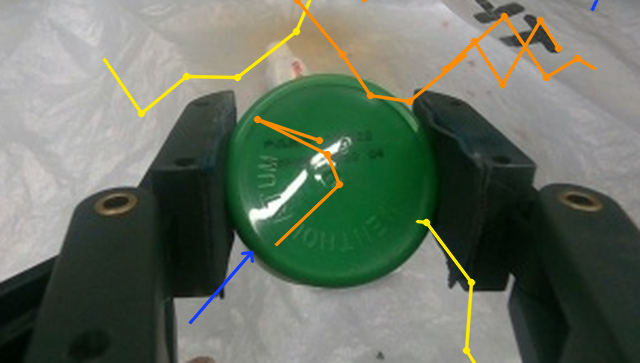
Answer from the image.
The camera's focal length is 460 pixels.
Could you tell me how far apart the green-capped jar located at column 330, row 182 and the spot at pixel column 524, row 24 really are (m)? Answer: around 0.136 meters
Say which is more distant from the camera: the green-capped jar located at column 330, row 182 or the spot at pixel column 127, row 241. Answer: the green-capped jar located at column 330, row 182
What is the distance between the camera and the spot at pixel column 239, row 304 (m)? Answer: around 0.168 meters
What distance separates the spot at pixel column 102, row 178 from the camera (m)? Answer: around 0.190 meters
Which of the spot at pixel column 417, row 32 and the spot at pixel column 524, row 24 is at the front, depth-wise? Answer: the spot at pixel column 524, row 24
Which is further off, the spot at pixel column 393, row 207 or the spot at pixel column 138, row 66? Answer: the spot at pixel column 138, row 66
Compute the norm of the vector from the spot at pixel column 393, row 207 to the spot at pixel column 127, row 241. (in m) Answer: around 0.050 meters
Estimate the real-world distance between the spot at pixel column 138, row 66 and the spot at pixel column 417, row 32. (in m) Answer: around 0.167 meters
